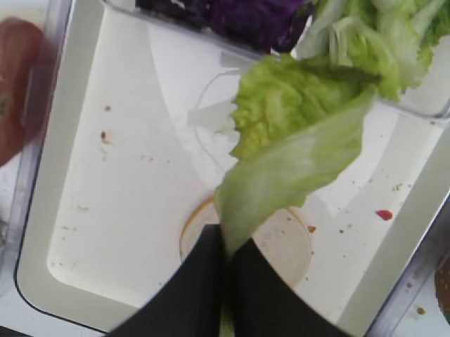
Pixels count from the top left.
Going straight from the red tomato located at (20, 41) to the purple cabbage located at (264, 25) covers 13.5 centimetres.
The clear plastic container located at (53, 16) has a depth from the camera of 20.5 centimetres.
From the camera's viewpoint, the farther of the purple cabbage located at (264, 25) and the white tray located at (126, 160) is the white tray.
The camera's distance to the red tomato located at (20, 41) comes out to 19.1 centimetres.
